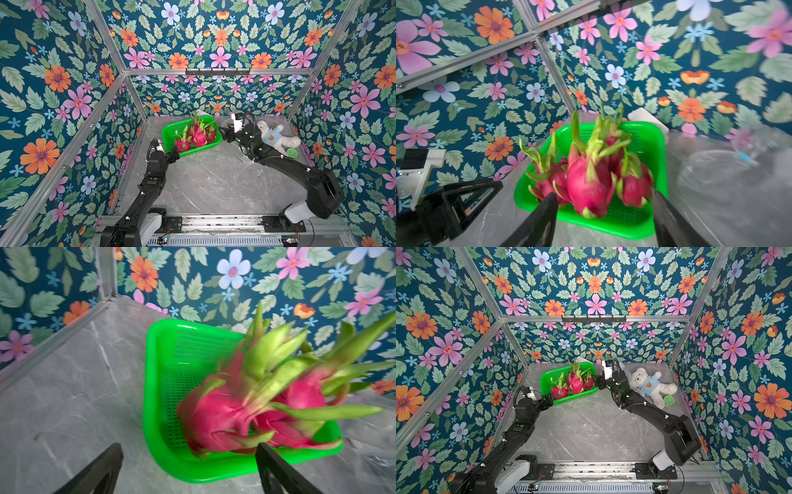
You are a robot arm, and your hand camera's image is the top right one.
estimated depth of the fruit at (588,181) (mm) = 230
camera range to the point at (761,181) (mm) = 308
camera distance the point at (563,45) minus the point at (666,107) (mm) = 106
